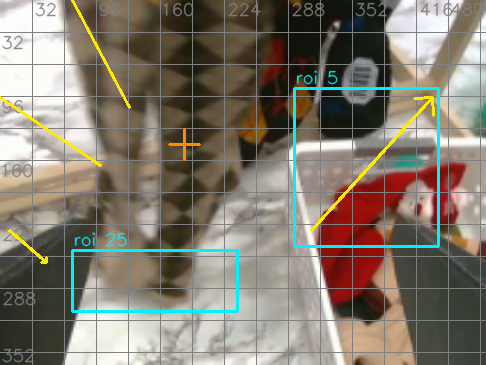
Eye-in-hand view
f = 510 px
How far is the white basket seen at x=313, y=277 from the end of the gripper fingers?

26.8 cm

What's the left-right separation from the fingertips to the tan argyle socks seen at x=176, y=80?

3.7 cm left

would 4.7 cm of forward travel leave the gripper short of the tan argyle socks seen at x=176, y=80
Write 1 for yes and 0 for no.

1

